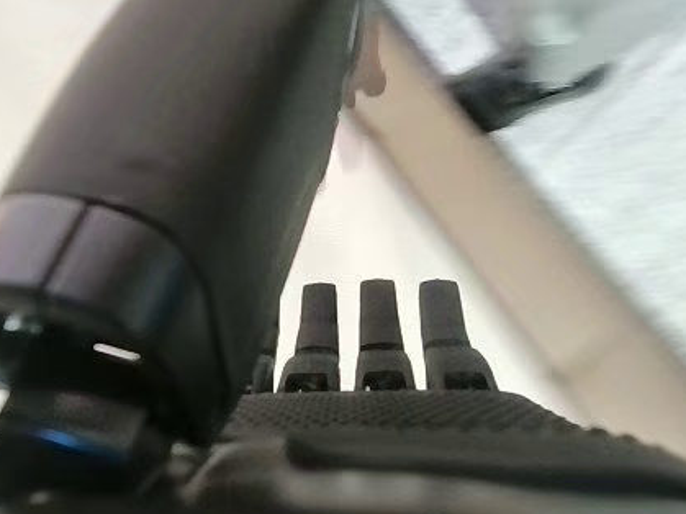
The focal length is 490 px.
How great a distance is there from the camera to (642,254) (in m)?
0.631

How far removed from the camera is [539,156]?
25.20 inches

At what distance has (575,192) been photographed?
63.7 cm

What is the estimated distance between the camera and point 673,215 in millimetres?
618

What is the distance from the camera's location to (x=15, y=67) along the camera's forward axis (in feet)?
0.980

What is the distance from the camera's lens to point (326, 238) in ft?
1.063
